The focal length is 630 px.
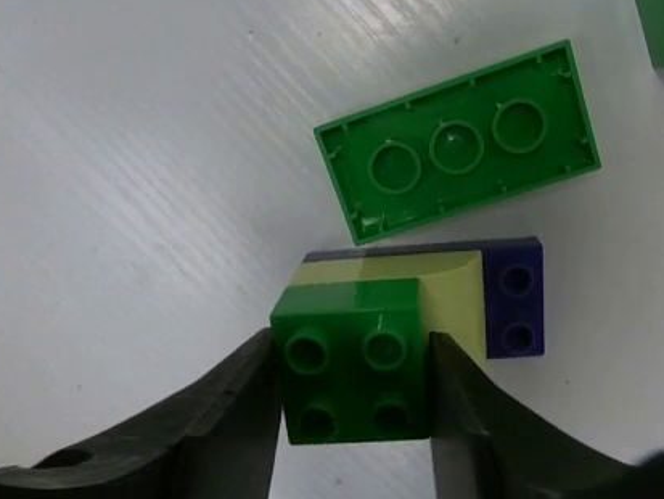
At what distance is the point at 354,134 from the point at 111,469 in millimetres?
105

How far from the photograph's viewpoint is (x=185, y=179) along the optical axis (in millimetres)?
176

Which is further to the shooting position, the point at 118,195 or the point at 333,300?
the point at 118,195

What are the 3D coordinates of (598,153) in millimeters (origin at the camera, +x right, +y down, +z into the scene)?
(69, -25, 159)

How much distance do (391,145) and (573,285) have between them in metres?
0.064

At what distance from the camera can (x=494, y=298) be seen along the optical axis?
0.525ft

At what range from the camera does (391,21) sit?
157 millimetres

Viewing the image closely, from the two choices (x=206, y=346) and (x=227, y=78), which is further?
(x=206, y=346)

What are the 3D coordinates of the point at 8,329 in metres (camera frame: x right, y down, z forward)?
(-0.097, 0.024, 0.196)

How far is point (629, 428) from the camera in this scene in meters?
0.178

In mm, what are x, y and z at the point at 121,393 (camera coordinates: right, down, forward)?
(-64, 44, 196)

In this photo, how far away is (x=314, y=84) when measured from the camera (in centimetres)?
16.4

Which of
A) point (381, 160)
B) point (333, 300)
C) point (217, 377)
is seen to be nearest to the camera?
point (217, 377)

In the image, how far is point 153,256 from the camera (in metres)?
0.183

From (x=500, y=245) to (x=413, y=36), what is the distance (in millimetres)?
57

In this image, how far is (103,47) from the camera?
169 mm

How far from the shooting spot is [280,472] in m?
0.197

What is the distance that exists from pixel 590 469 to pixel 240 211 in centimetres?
12.5

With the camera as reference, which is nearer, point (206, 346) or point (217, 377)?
point (217, 377)

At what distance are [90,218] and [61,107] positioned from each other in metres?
0.031

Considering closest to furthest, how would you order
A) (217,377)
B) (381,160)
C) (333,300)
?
(217,377) < (333,300) < (381,160)

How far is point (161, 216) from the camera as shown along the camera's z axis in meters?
0.179

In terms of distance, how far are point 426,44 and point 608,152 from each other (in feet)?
0.178
